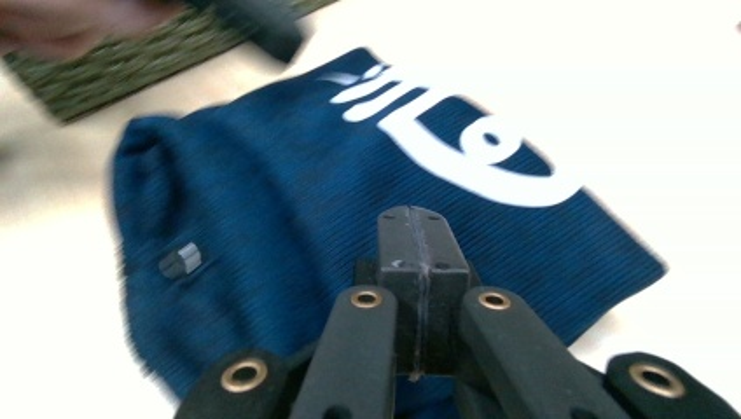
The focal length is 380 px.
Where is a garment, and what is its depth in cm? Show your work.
Position in the image: (278, 212)
Opposite edges: (123, 243), (575, 180)
Apparent span = sqrt((575 - 123)**2 + (243 - 180)**2) = 456 px
Physical span ~ 20.9 cm
Depth = focal length * physical span / apparent span = 380 * 20.9 / 456 = 17.4 cm
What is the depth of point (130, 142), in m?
0.200
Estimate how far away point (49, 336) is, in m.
0.171
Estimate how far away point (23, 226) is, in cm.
21.5
